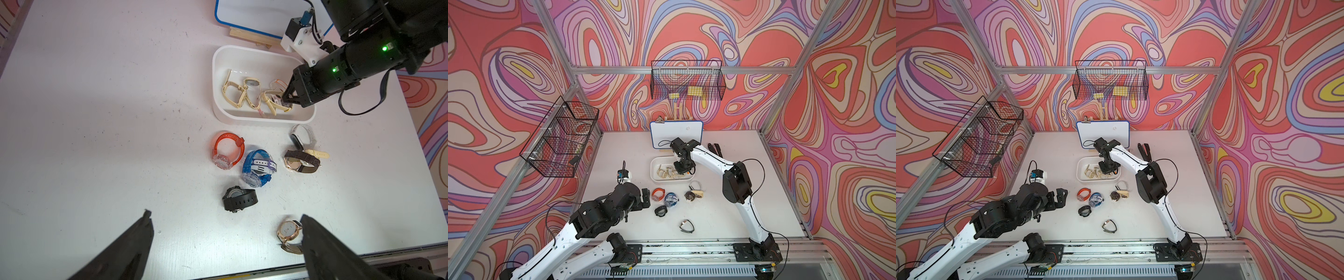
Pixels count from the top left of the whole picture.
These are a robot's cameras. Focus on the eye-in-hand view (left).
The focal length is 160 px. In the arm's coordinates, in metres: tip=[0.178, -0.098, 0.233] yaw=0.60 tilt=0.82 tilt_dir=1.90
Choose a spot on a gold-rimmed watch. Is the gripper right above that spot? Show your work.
Gold-rimmed watch: pixel (288, 231)
Going straight down, the gripper lands at: (193, 202)
Error right in the picture: about 0.186 m
Error up in the picture: about -0.052 m
Picture right, in the arm's axes = (cos(yaw), sin(yaw)) = (cos(0.60), sin(0.60)) = (0.825, 0.565)
Picture up, in the arm's axes = (-sin(yaw), cos(yaw)) = (-0.565, 0.825)
Move = error right * picture right + error up * picture up = 0.186 * (0.825, 0.565) + (-0.052) * (-0.565, 0.825) = (0.183, 0.062) m
Target = tip + move = (0.178, -0.098) + (0.183, 0.062) = (0.361, -0.036) m
Length of the move = sqrt(0.183^2 + 0.062^2) = 0.193 m
Lined up (within 0.02 m)? 0.193 >= 0.02, so no
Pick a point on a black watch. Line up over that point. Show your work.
Black watch: pixel (239, 199)
Going straight down, the gripper lands at: (193, 202)
Error right in the picture: about 0.074 m
Error up in the picture: about 0.007 m
Picture right, in the arm's axes = (cos(yaw), sin(yaw)) = (cos(0.60), sin(0.60)) = (0.825, 0.565)
Picture up, in the arm's axes = (-sin(yaw), cos(yaw)) = (-0.565, 0.825)
Move = error right * picture right + error up * picture up = 0.074 * (0.825, 0.565) + 0.007 * (-0.565, 0.825) = (0.057, 0.048) m
Target = tip + move = (0.178, -0.098) + (0.057, 0.048) = (0.235, -0.050) m
Length of the move = sqrt(0.057^2 + 0.048^2) = 0.075 m
Lined up before moving (within 0.02 m)? 0.075 >= 0.02, so no
